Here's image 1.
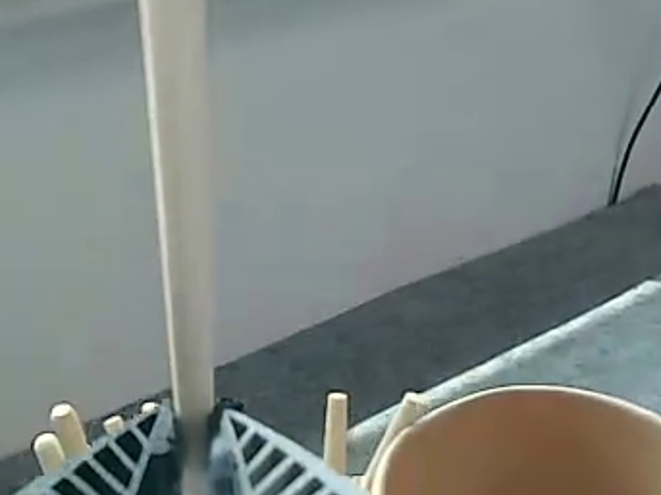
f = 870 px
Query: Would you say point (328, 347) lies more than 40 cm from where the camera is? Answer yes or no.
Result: Yes.
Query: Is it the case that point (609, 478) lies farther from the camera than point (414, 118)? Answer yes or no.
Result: No.
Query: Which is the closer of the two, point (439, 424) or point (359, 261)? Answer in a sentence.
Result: From the camera's viewpoint, the closer of point (439, 424) and point (359, 261) is point (439, 424).
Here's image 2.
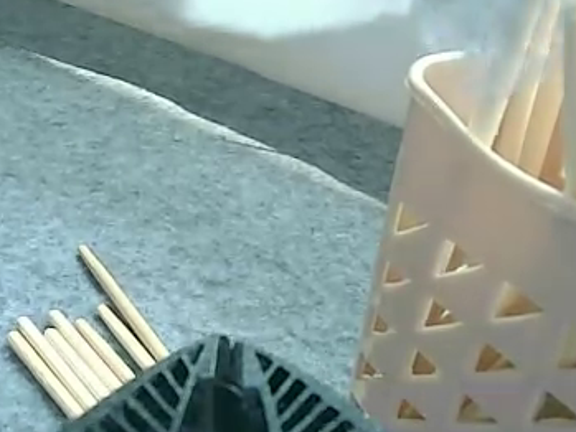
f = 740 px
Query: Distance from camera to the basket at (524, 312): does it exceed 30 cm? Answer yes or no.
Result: No.
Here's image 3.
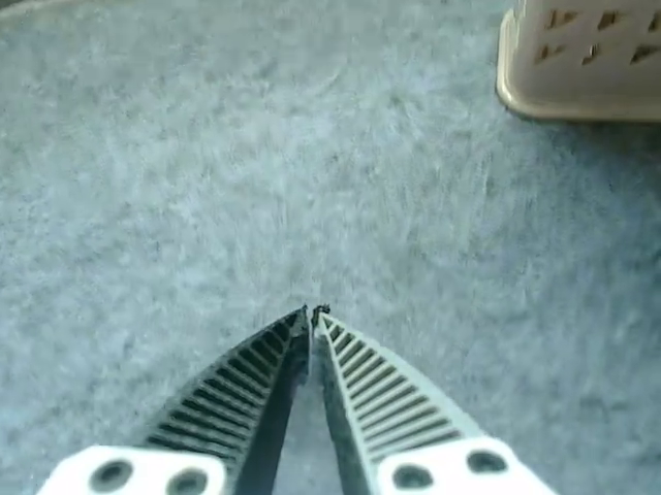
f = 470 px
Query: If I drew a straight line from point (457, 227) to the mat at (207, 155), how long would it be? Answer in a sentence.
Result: The 3D distance between point (457, 227) and the mat at (207, 155) comes to 11.7 cm.
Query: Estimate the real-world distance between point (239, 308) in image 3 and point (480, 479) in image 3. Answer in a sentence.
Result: distance from point (239, 308) in image 3 to point (480, 479) in image 3 is roughly 12.4 cm
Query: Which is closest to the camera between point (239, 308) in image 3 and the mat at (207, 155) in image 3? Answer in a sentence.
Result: Of the mat at (207, 155) in image 3 and point (239, 308) in image 3, the one nearer the lens is point (239, 308) in image 3.
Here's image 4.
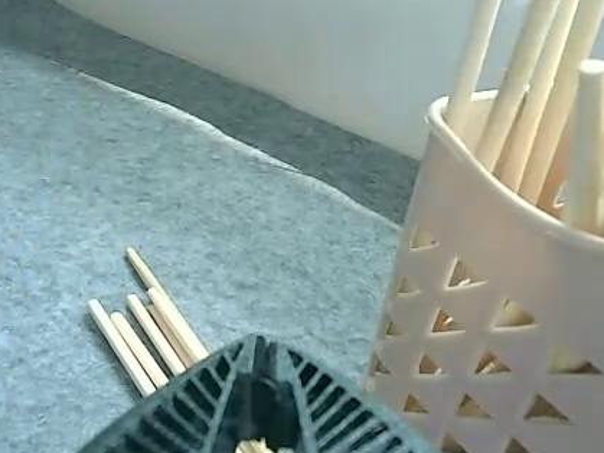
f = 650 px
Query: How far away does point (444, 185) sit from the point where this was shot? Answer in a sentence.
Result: Seen from the camera, point (444, 185) lies at a depth of 15.3 cm.
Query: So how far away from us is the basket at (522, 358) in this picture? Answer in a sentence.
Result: The distance from the camera to the basket at (522, 358) is 14.7 cm.
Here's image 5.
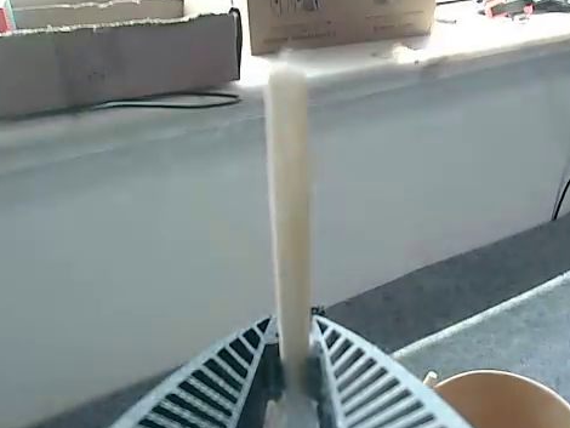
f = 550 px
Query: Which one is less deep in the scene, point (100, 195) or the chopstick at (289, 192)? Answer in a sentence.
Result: Of point (100, 195) and the chopstick at (289, 192), the one in front from the camera's view is the chopstick at (289, 192).
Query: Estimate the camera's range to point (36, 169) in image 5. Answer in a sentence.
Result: Point (36, 169) in image 5 appears at a camera distance of 39.4 cm.
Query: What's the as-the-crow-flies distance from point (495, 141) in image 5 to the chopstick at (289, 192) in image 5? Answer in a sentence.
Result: Going straight from point (495, 141) in image 5 to the chopstick at (289, 192) in image 5 covers 54.4 cm.
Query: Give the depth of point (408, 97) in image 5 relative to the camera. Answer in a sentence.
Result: Point (408, 97) in image 5 sits 51.3 cm from the camera.
